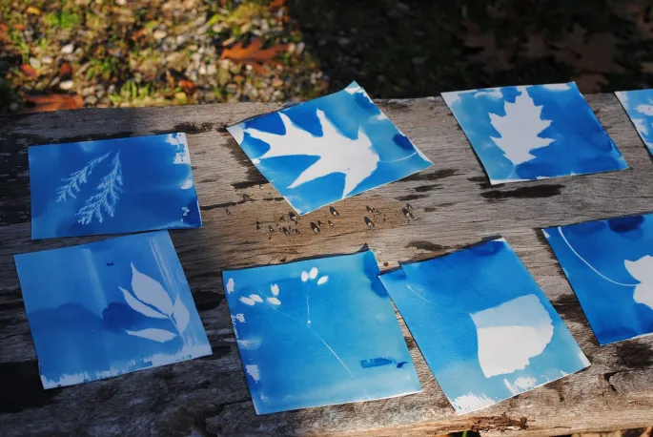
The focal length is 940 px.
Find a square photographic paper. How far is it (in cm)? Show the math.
Position in the image: (483, 324)
Opposite edges: (401, 265), (558, 378)
Apparent size = √((558 − 401)² + (378 − 265)²) = 193 px
Actual size ≈ 17.5 cm
Distance from the camera = focal length × actual size ÷ apparent size = 940 × 17.5 ÷ 193 = 85.2 cm
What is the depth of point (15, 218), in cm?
86.2
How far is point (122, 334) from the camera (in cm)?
79.6
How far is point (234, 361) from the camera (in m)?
0.801
